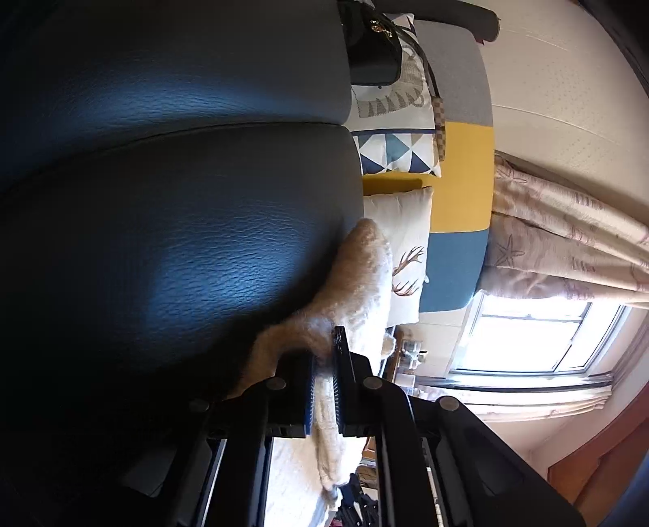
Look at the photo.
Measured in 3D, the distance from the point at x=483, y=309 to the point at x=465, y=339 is 24.3 centimeters.
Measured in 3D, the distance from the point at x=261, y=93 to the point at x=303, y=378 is 12.6 centimeters.
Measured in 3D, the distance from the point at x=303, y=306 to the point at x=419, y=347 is 135.5 centimeters.
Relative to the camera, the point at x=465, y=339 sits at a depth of 133.9 centimeters.
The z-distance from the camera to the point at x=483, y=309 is 121.5 centimeters.
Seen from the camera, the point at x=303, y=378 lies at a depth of 8.6 centimeters.
